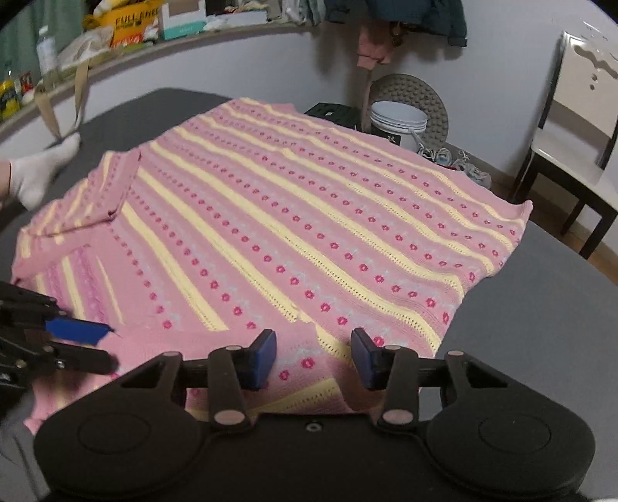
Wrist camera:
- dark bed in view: Y
